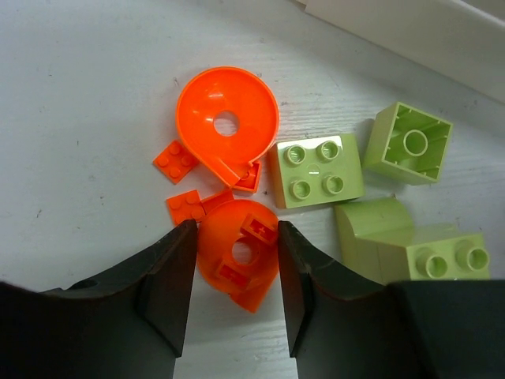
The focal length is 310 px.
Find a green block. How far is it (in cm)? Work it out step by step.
Position in the image: (409, 138)
Opposite edges: (372, 132), (443, 156)
Size in the image = √((443 - 372)² + (156 - 132)²) = 75 px
Physical size ≈ 3.6 cm
Depth = focal length · physical size / size in the image = 310 · 3.6 / 75 = 14.9 cm
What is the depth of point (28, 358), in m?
0.04
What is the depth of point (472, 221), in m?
0.18
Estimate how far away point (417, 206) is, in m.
0.17
